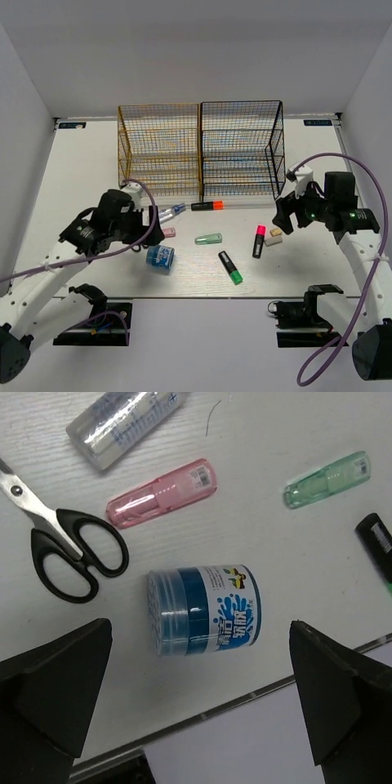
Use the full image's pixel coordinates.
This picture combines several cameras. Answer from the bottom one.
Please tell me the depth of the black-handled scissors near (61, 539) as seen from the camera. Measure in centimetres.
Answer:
22.5 centimetres
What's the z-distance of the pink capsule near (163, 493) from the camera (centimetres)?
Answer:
23.4 centimetres
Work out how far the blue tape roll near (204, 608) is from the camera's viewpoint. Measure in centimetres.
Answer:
21.0 centimetres
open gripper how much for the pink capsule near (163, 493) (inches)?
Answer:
1.0 inches
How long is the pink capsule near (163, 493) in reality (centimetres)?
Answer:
8.5 centimetres
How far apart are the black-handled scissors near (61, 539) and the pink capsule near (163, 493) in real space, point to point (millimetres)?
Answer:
79 millimetres
